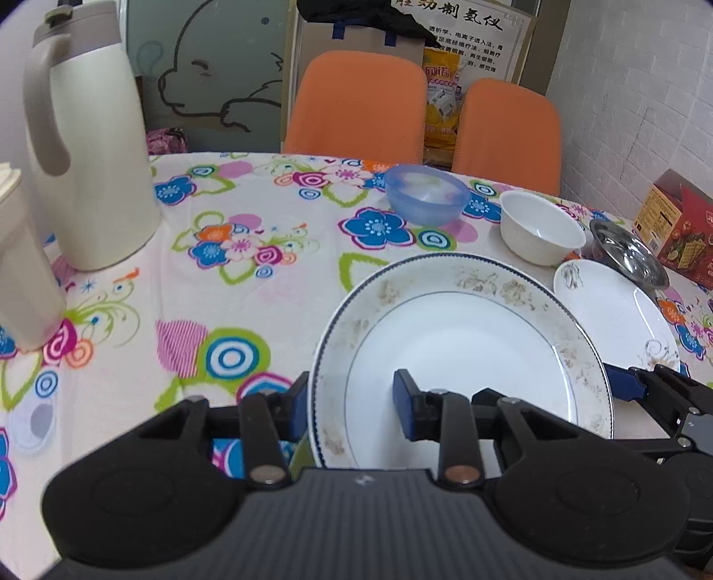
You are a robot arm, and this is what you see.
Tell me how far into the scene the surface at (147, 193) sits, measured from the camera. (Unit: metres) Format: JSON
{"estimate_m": 0.266}

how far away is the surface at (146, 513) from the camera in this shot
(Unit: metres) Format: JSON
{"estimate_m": 0.039}

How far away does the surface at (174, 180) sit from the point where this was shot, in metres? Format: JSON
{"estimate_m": 0.369}

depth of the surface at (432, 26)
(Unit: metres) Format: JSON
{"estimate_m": 0.918}

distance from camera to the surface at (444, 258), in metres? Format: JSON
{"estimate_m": 0.183}

